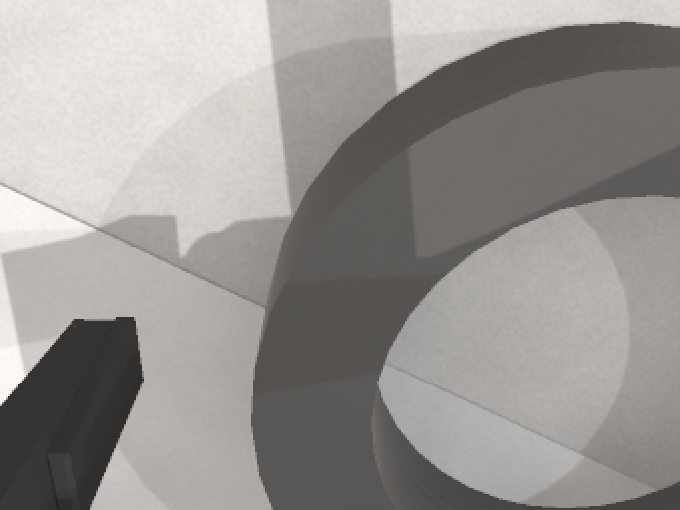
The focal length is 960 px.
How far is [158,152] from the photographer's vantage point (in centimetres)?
15.4

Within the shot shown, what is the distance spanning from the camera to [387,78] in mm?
147

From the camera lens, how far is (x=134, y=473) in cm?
18.2

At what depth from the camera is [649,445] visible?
17.8 centimetres

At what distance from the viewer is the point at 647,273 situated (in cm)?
16.1

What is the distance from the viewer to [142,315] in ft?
0.546

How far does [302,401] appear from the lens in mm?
144

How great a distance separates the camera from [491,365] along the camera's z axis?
0.171m

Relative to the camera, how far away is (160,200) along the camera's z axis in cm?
15.8
